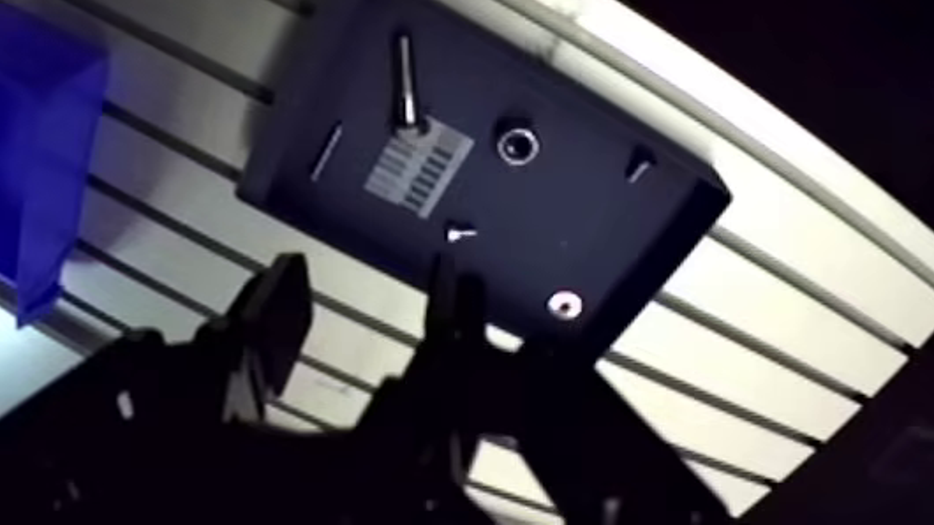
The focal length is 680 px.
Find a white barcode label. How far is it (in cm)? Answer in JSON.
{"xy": [420, 161], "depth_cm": 33.2}
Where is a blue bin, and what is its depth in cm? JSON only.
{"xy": [6, 78], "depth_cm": 24.2}
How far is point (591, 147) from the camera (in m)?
0.328
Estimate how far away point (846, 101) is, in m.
1.064
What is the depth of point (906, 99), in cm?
106.2
